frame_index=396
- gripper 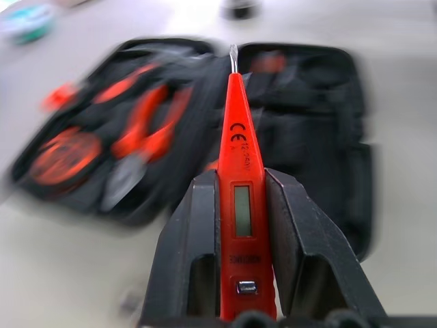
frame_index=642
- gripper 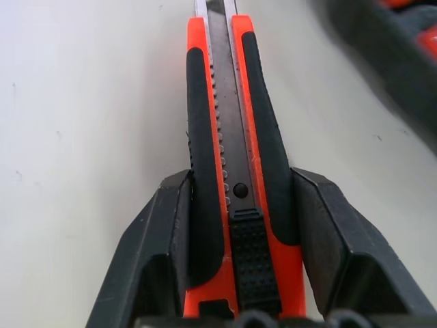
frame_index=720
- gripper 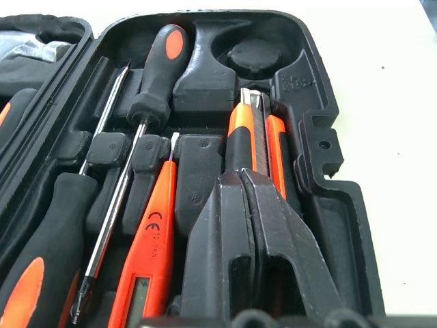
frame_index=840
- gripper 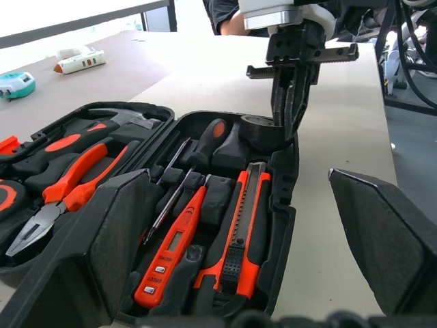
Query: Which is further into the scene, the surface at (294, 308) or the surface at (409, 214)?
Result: surface at (294, 308)
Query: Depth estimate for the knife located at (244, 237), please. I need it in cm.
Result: 19.5
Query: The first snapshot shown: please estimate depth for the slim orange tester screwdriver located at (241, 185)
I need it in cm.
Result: 9.0
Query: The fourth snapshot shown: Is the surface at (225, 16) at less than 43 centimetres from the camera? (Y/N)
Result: N
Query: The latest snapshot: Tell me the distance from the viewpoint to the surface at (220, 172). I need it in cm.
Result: 26.6
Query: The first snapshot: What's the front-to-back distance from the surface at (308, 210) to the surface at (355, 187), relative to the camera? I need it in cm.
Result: 12.0
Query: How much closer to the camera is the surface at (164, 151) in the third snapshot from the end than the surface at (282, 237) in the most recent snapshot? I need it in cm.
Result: 7.8
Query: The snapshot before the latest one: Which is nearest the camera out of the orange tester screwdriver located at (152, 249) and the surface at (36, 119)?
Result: orange tester screwdriver located at (152, 249)
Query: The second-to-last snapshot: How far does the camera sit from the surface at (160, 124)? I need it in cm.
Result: 14.5
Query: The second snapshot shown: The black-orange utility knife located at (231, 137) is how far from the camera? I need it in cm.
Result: 9.1
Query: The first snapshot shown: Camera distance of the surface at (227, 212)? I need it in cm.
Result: 8.6
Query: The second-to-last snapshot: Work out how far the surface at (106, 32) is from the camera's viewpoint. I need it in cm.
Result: 18.5
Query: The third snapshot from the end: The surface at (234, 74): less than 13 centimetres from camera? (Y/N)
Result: Y
